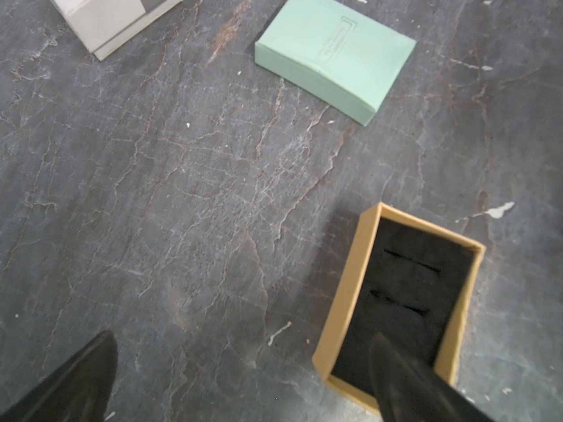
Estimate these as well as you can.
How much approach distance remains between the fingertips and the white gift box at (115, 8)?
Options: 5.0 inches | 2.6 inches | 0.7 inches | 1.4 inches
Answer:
5.0 inches
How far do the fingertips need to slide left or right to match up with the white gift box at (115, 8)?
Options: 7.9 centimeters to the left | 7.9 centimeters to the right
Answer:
7.9 centimeters to the left
